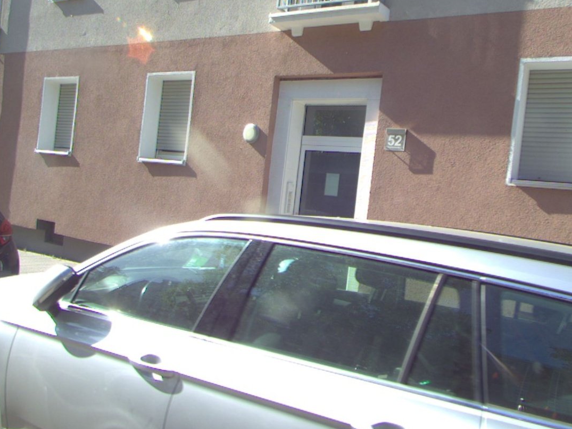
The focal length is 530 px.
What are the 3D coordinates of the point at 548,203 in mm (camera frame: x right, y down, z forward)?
(2738, -116, 5308)

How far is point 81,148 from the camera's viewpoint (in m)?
9.68

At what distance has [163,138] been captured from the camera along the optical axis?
8975 millimetres

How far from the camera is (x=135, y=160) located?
8906 millimetres

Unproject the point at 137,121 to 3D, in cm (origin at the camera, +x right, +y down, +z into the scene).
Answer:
(-245, -149, 889)

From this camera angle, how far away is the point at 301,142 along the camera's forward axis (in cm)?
753

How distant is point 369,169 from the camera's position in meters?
6.65

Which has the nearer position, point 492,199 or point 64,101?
point 492,199

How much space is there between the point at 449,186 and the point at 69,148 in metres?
7.19

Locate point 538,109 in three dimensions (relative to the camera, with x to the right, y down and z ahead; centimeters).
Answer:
(282, -112, 571)

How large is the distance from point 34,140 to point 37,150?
221 mm

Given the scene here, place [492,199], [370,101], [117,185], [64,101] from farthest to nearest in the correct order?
[64,101] → [117,185] → [370,101] → [492,199]

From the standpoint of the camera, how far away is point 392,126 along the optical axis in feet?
20.8

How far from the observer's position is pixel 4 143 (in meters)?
11.1

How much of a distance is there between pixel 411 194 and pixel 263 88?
105 inches

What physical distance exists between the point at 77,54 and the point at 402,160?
6.70 meters

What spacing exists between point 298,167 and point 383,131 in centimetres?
161

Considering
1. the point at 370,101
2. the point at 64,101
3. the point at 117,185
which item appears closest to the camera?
the point at 370,101

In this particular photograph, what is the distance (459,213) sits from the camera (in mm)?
5824

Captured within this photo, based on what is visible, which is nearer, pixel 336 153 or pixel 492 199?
pixel 492 199

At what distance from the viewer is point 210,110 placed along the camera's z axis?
7.99 meters

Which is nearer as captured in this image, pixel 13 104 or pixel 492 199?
pixel 492 199

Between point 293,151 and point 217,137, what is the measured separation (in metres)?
1.22
